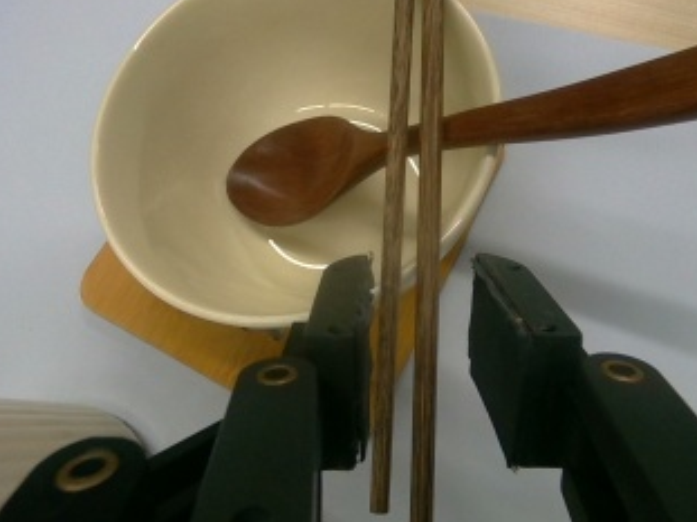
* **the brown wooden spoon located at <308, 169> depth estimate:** 17.4cm.
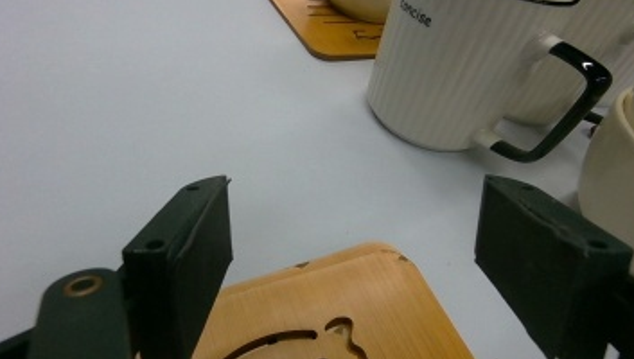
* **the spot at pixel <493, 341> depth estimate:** 15.9cm.
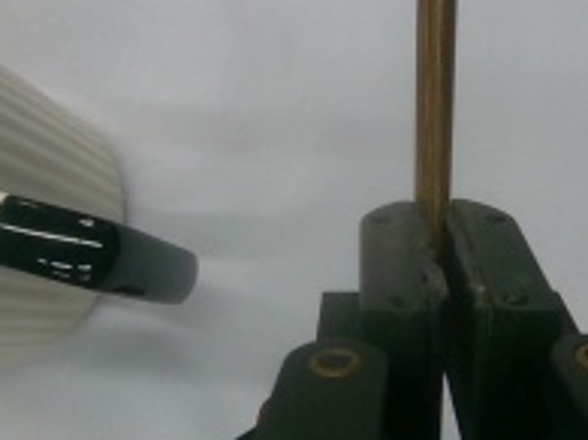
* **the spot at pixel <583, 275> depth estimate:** 18.1cm.
